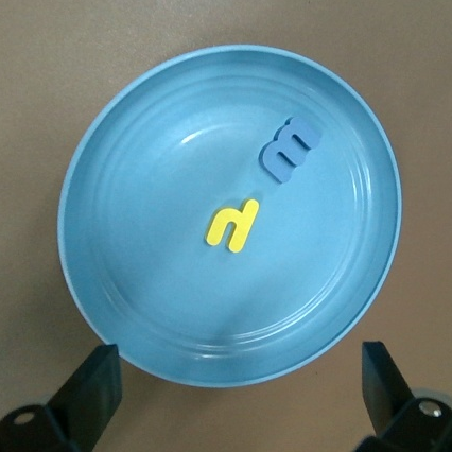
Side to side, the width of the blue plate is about 19.3 centimetres.
